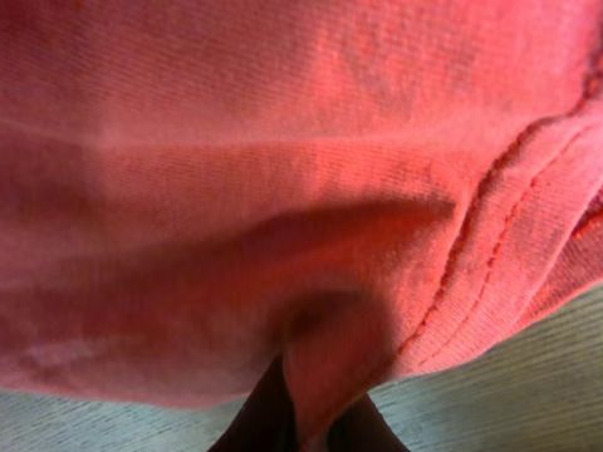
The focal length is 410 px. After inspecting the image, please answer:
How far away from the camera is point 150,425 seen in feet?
0.419

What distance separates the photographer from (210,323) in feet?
0.291

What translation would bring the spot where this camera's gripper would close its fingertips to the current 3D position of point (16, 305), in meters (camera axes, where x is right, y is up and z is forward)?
(-0.070, 0.015, 0.004)

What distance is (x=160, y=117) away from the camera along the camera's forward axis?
0.066 metres

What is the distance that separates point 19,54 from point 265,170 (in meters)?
0.042

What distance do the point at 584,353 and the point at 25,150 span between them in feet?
0.398

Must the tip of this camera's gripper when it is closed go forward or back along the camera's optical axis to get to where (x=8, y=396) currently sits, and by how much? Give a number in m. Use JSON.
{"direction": "forward", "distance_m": 0.035}

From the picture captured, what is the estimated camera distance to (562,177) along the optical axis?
6.5cm

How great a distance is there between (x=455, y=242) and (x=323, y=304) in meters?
0.028

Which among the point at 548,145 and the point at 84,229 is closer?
the point at 548,145

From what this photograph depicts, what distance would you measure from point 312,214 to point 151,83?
0.113 ft

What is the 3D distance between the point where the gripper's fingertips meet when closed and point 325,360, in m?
0.019

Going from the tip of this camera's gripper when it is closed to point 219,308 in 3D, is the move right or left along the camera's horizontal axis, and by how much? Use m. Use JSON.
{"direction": "left", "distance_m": 0.019}

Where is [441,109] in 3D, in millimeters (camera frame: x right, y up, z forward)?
(21, 17, 60)

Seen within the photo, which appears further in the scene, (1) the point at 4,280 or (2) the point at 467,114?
(1) the point at 4,280

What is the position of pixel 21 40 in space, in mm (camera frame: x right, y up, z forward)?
(-43, 28, 62)

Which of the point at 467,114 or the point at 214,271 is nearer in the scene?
the point at 467,114

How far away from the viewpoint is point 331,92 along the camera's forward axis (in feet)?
0.197

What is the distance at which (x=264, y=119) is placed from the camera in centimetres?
6.4

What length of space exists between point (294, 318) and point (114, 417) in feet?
0.272

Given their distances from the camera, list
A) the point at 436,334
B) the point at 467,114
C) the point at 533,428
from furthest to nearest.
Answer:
the point at 533,428, the point at 436,334, the point at 467,114

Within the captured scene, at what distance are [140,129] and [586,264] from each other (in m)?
0.082

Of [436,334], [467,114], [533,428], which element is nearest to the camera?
[467,114]

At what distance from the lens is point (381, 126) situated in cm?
6.3

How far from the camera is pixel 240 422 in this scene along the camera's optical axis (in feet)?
0.203

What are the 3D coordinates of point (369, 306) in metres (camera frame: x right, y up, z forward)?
(0.013, -0.016, 0.078)

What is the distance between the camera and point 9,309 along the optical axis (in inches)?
3.91
